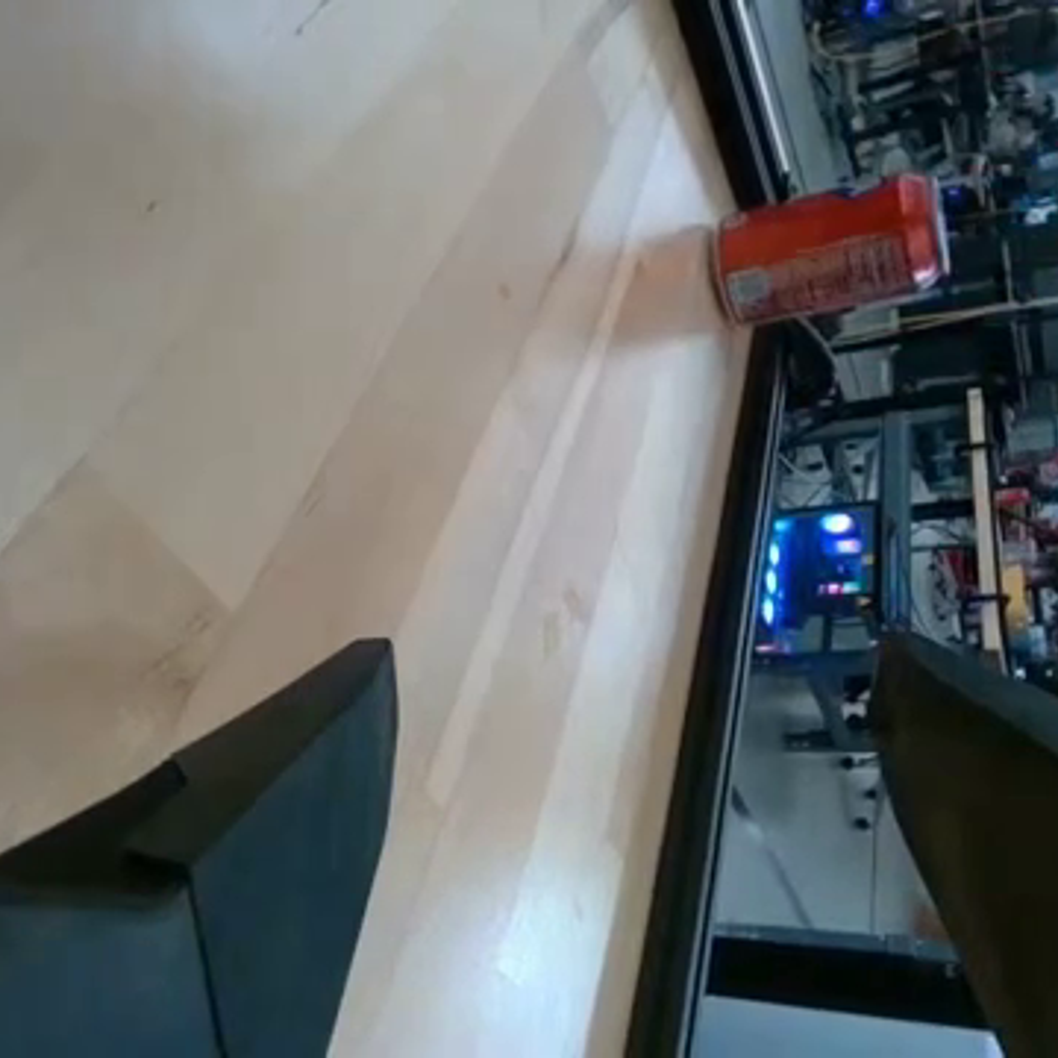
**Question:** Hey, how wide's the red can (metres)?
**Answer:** It measures about 0.063 m.

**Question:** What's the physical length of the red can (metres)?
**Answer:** around 0.121 m

